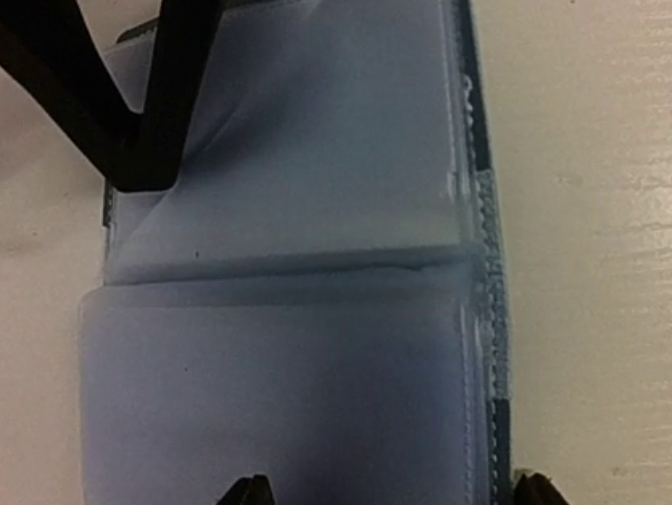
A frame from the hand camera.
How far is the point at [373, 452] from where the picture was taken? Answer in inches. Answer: ~3.7 inches
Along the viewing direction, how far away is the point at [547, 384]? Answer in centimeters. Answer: ~9.6 centimeters
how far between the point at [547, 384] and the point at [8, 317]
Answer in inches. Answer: ~6.5 inches
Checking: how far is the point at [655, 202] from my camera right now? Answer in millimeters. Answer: ~90 millimeters
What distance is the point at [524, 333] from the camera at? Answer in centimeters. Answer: ~9.9 centimeters
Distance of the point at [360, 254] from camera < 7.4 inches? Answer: yep
